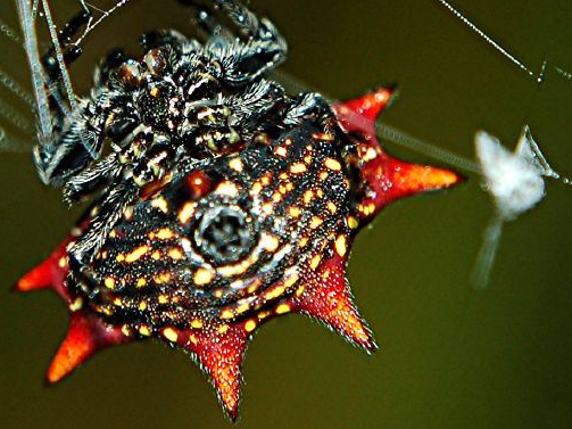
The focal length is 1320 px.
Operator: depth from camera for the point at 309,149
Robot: The depth is 0.034 meters.
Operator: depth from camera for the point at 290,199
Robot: The depth is 0.033 meters.
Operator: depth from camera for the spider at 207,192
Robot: The depth is 0.033 meters.
